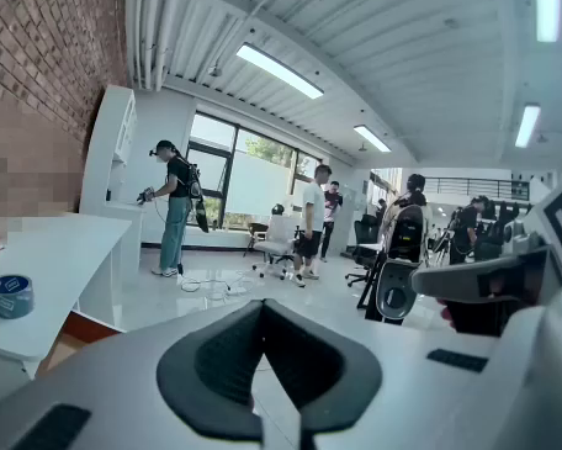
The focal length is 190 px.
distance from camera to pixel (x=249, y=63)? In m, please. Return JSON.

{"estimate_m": 1.970}

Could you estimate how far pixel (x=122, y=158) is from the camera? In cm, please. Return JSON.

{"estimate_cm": 157.1}

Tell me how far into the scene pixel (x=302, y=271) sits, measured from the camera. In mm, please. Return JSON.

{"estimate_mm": 2725}

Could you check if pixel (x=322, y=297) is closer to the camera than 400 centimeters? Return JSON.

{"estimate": true}

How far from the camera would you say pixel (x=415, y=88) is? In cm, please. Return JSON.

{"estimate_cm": 188.0}

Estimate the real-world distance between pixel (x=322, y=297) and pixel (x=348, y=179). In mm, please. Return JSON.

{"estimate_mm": 3781}

